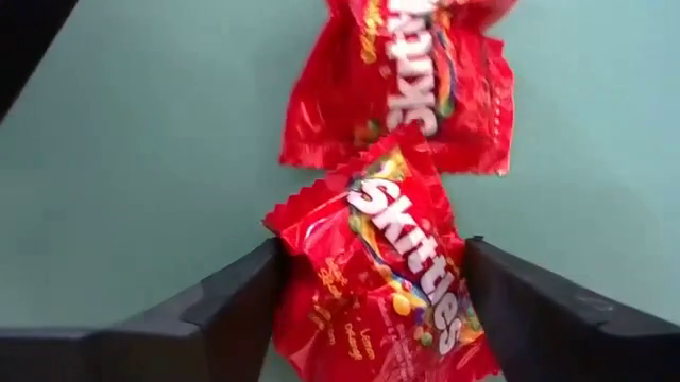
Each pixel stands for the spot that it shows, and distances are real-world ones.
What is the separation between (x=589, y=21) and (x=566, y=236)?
2.87 inches

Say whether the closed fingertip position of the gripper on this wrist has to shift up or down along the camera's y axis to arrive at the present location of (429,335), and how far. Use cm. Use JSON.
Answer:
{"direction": "down", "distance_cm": 1.9}

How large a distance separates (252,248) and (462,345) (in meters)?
0.07

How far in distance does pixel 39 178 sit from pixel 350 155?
9.9 cm

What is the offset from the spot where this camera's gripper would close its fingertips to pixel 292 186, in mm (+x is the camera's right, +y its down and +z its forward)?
(-26, -22, 1)

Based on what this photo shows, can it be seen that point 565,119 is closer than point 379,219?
No

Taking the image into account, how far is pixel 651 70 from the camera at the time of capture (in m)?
0.12

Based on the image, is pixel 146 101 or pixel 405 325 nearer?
pixel 405 325

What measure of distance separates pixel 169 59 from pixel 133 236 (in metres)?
0.06

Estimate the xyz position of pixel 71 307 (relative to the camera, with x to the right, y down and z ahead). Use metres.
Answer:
(-0.085, 0.035, 0.106)

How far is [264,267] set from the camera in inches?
3.41

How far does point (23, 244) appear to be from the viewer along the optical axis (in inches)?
4.21

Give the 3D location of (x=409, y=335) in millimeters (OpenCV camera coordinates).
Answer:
(17, 37, 89)

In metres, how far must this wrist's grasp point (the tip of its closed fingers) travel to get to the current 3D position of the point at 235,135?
0.06

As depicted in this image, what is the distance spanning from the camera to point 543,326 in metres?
0.07

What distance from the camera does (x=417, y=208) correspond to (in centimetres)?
9.5

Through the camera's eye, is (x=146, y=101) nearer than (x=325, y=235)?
No

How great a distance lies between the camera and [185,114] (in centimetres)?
11.0

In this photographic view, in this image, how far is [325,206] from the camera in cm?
9.3

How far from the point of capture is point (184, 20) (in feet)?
0.37

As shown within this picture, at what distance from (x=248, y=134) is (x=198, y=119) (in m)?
0.02

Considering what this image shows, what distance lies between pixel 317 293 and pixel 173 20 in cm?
9.9

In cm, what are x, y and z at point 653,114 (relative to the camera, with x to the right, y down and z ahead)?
(10.4, -2.7, 11.4)

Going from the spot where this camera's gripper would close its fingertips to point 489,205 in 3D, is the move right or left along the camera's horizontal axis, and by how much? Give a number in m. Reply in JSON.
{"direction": "right", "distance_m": 0.037}

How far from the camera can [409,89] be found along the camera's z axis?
0.10m
